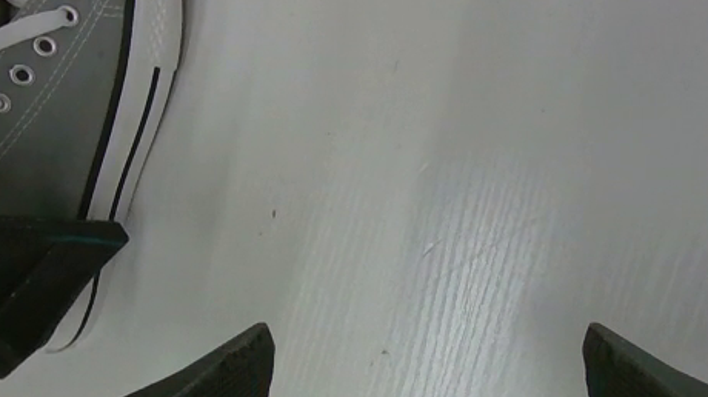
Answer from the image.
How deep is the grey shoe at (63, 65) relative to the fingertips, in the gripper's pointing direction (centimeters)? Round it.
16

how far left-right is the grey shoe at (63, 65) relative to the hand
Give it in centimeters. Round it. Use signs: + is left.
17

